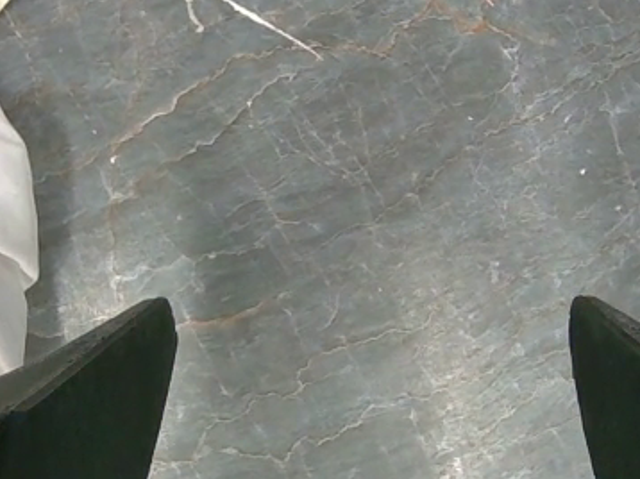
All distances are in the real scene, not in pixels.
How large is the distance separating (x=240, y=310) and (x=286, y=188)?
0.189 feet

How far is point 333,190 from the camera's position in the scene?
12.53 inches

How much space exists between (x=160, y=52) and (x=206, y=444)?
0.564ft

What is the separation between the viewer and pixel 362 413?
31.7cm

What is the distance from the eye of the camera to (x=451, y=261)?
12.76 inches

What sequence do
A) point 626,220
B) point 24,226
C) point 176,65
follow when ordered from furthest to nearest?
point 626,220 → point 176,65 → point 24,226

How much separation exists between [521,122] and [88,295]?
0.212m

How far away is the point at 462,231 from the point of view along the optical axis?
0.325 meters

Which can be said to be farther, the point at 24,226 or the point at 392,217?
the point at 392,217

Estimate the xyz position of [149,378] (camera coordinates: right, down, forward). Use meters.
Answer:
(-0.032, 0.026, 0.136)

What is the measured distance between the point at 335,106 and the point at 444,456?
0.555 feet

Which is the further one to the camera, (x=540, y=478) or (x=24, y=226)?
(x=540, y=478)

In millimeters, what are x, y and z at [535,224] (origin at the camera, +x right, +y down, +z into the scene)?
(104, -7, 329)

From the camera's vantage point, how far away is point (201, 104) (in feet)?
1.024

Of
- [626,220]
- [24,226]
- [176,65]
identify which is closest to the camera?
[24,226]

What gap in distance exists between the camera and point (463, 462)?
0.322 m

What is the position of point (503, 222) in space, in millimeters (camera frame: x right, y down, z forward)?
(88, -8, 327)

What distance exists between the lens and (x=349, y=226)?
0.319 m

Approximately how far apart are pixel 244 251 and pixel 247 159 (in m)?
0.041

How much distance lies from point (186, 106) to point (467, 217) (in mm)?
137

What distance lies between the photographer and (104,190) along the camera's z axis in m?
0.307

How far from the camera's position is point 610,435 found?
0.118m

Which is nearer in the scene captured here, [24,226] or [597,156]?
[24,226]
